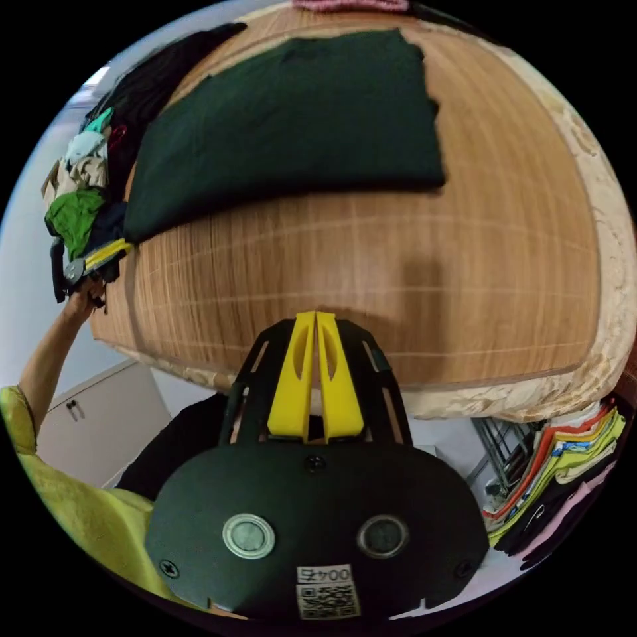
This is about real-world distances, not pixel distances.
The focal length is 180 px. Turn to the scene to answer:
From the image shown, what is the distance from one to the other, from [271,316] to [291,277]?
0.050m

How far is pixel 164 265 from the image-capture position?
0.239 m

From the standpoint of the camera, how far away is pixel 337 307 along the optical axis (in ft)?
0.596

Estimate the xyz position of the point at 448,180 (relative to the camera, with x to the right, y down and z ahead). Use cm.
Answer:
(12.6, -14.0, 12.1)

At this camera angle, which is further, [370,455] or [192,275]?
[192,275]

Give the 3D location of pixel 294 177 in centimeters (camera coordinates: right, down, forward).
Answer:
(-2.4, -14.0, 14.4)

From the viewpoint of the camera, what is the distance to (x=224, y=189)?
0.525 feet

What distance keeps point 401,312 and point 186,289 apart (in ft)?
0.952

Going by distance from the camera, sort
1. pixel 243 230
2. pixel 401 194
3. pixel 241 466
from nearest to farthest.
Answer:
1. pixel 241 466
2. pixel 401 194
3. pixel 243 230

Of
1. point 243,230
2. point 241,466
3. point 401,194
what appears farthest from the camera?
point 243,230

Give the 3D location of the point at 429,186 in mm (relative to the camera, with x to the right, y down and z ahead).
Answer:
(102, -126, 125)

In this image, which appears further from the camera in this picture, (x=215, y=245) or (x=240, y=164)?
(x=215, y=245)

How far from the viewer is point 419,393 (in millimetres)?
179

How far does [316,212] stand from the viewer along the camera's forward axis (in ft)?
0.540

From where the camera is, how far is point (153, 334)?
286 millimetres

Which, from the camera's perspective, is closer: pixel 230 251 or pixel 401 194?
pixel 401 194

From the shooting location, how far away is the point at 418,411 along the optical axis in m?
0.184

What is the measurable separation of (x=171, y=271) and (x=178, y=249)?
0.130 feet

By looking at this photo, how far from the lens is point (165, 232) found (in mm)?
225

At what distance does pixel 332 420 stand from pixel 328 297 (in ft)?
0.440

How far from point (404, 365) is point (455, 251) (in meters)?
0.124

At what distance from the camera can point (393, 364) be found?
0.179m

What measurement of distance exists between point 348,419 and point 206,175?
282 millimetres
